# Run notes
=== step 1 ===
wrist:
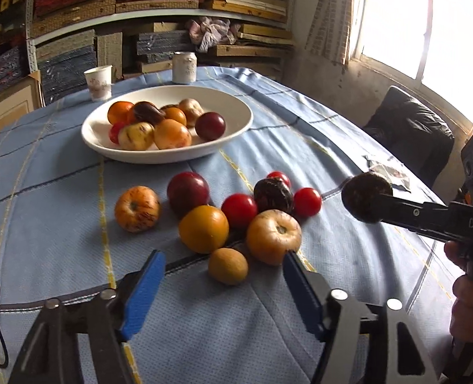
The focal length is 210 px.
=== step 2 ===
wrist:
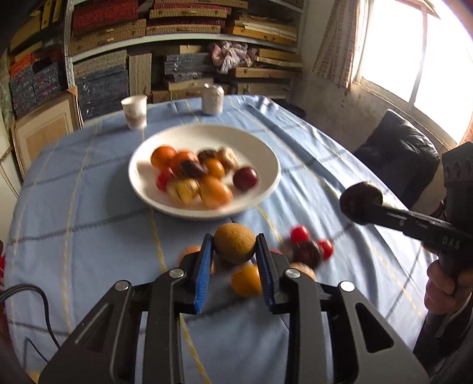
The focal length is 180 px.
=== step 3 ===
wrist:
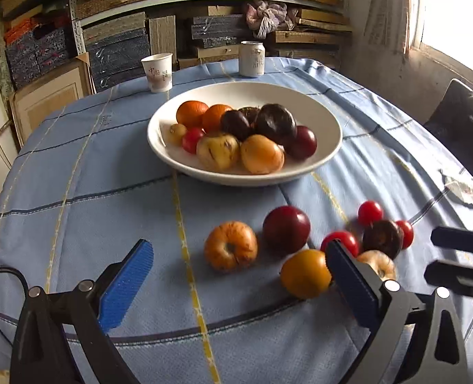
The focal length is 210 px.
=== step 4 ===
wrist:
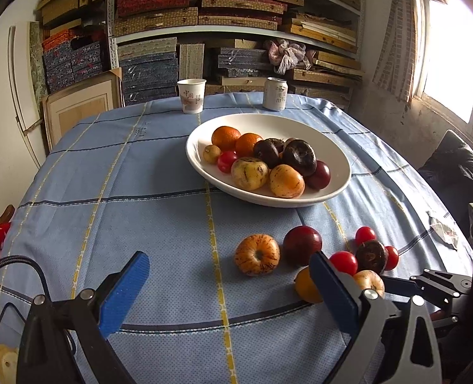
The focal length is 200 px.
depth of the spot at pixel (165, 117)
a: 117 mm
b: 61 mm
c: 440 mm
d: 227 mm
c

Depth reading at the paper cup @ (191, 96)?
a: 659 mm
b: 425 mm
b

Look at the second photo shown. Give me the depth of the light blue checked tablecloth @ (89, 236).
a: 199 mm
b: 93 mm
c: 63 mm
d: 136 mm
a

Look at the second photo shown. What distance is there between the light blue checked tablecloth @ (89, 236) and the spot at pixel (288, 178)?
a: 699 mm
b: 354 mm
b

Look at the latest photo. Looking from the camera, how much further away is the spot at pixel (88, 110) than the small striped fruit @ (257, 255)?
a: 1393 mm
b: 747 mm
b

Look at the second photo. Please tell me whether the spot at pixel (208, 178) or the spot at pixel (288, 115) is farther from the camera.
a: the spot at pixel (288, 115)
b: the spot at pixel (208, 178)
a

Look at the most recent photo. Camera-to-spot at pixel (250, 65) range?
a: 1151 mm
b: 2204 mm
a

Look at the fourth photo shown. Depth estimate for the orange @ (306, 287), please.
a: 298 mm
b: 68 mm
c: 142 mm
c

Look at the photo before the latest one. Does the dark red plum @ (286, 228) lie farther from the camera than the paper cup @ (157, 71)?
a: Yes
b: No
b

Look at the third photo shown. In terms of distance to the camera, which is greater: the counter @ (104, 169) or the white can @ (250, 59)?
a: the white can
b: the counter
a

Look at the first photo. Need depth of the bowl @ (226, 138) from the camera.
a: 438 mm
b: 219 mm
b

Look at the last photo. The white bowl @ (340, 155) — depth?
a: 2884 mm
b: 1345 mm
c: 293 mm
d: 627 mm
c

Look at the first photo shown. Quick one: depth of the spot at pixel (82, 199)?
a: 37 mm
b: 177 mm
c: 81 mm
b

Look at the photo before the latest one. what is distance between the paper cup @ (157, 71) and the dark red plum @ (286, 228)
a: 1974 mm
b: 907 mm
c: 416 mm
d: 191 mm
c

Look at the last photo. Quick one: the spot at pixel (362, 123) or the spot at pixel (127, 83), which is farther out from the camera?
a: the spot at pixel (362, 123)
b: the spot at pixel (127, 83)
a

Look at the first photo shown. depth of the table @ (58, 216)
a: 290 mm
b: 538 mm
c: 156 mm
c

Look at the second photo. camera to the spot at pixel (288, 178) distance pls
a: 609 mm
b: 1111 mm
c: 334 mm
c

